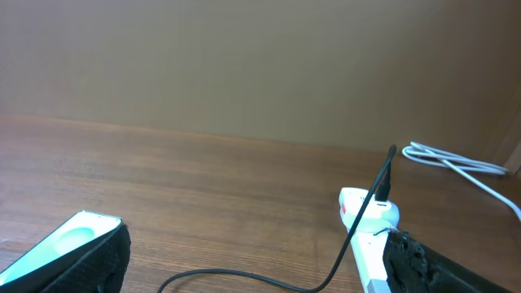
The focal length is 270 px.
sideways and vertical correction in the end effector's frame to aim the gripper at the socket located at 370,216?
It's 13.9cm to the right and 14.5cm down in the gripper's frame.
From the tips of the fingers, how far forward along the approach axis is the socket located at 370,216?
The socket located at 370,216 is 19.1cm ahead.
